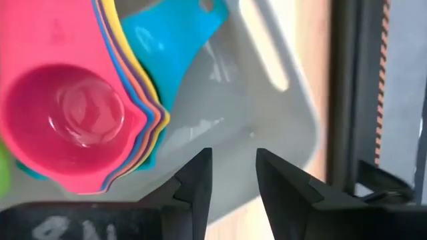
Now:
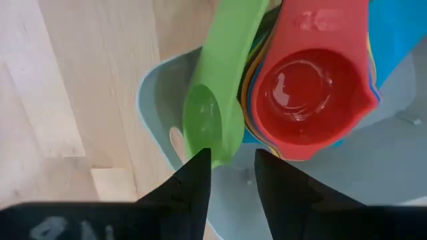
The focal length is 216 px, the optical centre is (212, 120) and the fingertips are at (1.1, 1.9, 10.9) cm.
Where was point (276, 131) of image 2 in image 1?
[45, 161]
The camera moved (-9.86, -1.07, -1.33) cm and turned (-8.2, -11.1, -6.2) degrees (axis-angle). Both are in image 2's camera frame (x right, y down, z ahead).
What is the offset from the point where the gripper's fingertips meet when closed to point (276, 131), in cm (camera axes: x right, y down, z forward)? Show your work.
Same point in image 1: (45, 161)
Lens distortion: small
With the camera's turn undone = (45, 161) rotated by (8.2, 11.1, 6.2) degrees = (104, 113)
Shift in x = 104 − 276 = -172 px
Pixels from centre = 104 − 212 = -108 px
Depth = (focal length × move right − pixels from centre × move ahead) ÷ shift = (216 × (-9.86) − (-108) × (-1.33)) ÷ (-172) = (-2129.76 − 143.64) ÷ (-172) = -2273.4 ÷ (-172) = 13.2 cm
Right of the camera = (x − centre x) × depth ÷ focal length = (276 − 212) × 13.2 ÷ 216 = 3.9 cm
Down from the camera = (y − centre y) × depth ÷ focal length = (131 − 120) × 13.2 ÷ 216 = 0.7 cm
Offset = (right, down, depth) − fingertips = (3.9, 0.7, 13.2) − (1.1, 1.9, 10.9) = (2.8, -1.2, 2.3) cm
Between the fingers? no
